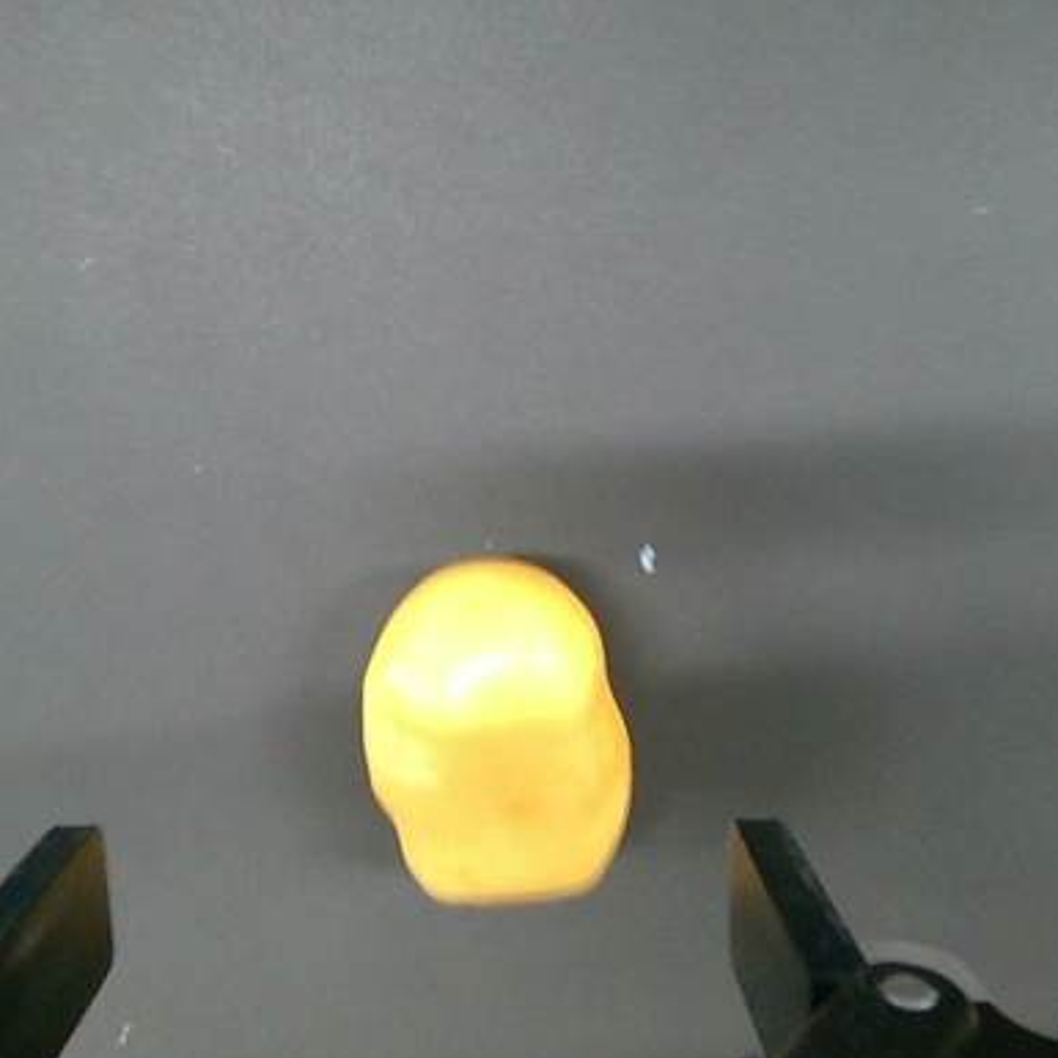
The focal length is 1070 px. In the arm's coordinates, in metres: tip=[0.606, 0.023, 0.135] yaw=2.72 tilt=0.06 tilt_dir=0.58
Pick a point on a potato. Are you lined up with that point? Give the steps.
Potato: pixel (493, 732)
Spot straight below the gripper: (448, 754)
Offset right in the image ≈ 0.010 m
Offset up in the image ≈ 0.005 m
Image right, in the arm's axes = (cos(yaw), sin(yaw)) = (cos(2.72), sin(2.72)) = (-0.912, 0.409)
Image up, in the arm's axes = (-sin(yaw), cos(yaw)) = (-0.409, -0.912)
Move = offset right × image right + offset up × image up = 0.010 × (-0.912, 0.409) + 0.005 × (-0.409, -0.912) = (-0.011, 0.000) m
New position = tip + move = (0.606, 0.023) + (-0.011, 0.000) = (0.595, 0.023) m
Distance to move = √((-0.011)² + 0.000²) = 0.011 m
Lined up (within 0.02 m)? 0.011 < 0.02, so yes
